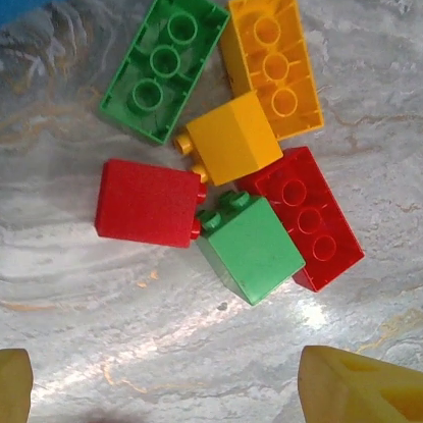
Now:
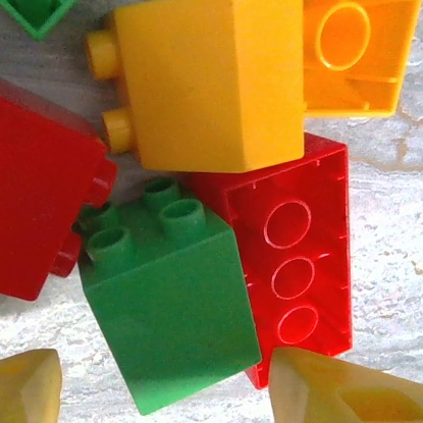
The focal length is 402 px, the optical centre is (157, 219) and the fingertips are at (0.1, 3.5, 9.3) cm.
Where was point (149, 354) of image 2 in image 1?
[245, 267]
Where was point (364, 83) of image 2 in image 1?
[306, 116]
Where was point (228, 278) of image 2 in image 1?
[270, 222]
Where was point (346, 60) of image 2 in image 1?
[290, 110]
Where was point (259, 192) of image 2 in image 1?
[273, 179]
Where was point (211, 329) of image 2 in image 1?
[271, 250]
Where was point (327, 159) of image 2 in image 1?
[300, 155]
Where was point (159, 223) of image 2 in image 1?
[230, 207]
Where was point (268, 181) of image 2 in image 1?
[276, 173]
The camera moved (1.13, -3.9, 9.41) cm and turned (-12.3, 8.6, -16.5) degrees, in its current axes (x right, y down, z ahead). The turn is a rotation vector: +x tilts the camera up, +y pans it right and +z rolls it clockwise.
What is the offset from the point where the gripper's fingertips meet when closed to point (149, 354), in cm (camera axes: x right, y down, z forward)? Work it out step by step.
Match in image 1: (245, 267)
Lens distortion: small
Corrected for the turn = (245, 267) rotated by (12.3, -8.6, 16.5) degrees = (179, 195)
Parallax in y = 195 - 354 = -159 px
Pixels from centre = 195 - 219 = -24 px
Depth = (focal length · move down - pixels from centre · move ahead) / parallax = (402 · (-3.9) - (-24) · 9.41) / (-159) = (-1567.8 - (-225.84)) / (-159) = -1341.96 / (-159) = 8.4 cm
Right of the camera = (x - centre x) · depth / focal length = (149 - 157) · 8.4 / 402 = -0.2 cm
Down from the camera = (y - centre y) · depth / focal length = (354 - 219) · 8.4 / 402 = 2.8 cm
From the fingertips = (right, down, depth) - fingertips = (-0.2, 2.8, 8.4) - (0.1, 3.5, 9.3) = (-0.3, -0.7, -0.9) cm
Between the fingers? yes
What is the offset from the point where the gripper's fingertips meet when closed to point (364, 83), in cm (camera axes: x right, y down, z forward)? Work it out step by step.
Match in image 1: (306, 116)
Lens distortion: small
Corrected for the turn = (306, 116) rotated by (12.3, -8.6, 16.5) degrees = (284, 67)
Parallax in x = 284 - 364 = -80 px
Pixels from centre = 284 - 157 = 127 px
Depth = (focal length · move right - pixels from centre · move ahead) / parallax = (402 · 1.13 - 127 · 9.41) / (-80) = (454.26 - 1195.07) / (-80) = -740.81 / (-80) = 9.3 cm
Right of the camera = (x - centre x) · depth / focal length = (364 - 157) · 9.3 / 402 = 4.8 cm
Down from the camera = (y - centre y) · depth / focal length = (83 - 219) · 9.3 / 402 = -3.1 cm
From the fingertips = (right, down, depth) - fingertips = (4.8, -3.1, 9.3) - (0.1, 3.5, 9.3) = (4.7, -6.6, 0.0) cm
Between the fingers? no
